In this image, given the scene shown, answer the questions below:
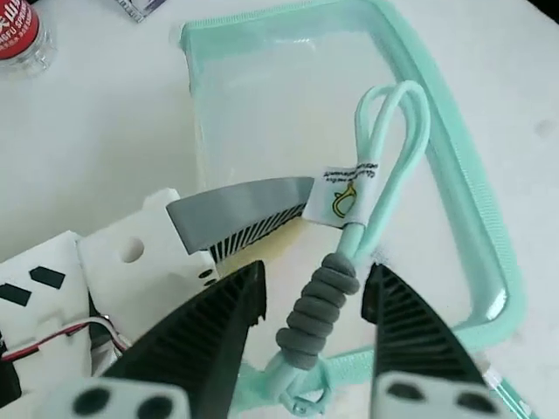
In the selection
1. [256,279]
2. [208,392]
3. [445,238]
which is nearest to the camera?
[208,392]

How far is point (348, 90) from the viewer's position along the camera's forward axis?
368 millimetres

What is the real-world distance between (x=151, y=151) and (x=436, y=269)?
26.5 cm

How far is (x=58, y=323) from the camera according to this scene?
0.525ft

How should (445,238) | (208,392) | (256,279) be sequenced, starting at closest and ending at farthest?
1. (208,392)
2. (256,279)
3. (445,238)

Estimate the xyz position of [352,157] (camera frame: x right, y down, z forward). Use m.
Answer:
(0.058, -0.047, 0.350)

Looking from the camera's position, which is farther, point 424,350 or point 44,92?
point 44,92

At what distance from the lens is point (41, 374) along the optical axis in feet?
0.51

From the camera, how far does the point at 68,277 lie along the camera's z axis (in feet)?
0.54

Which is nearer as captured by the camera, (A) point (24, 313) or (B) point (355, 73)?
(A) point (24, 313)

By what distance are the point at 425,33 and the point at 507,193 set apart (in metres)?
0.17

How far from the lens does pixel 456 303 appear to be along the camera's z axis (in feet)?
1.04

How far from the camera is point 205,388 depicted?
0.08 m

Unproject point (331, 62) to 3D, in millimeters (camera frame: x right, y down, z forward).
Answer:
(42, -140, 375)

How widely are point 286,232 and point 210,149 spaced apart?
103mm

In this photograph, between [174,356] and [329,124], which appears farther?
[329,124]

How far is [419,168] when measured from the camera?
0.35 m

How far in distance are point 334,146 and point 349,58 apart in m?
0.09

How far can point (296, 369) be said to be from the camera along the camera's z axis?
0.438 ft

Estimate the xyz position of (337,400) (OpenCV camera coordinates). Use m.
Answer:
(0.038, 0.145, 0.300)

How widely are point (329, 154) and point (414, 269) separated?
0.12 metres

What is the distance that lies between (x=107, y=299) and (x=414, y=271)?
242mm

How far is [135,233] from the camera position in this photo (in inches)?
6.45
